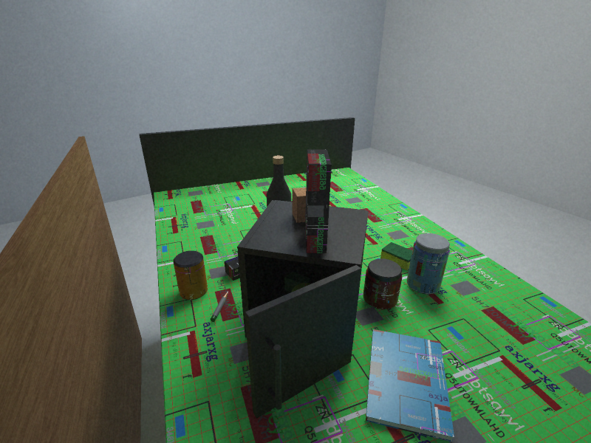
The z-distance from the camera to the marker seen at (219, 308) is 85.5 centimetres.
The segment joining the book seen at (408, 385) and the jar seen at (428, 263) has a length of 32.0 centimetres.
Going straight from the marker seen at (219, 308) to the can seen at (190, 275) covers 10.8 centimetres.
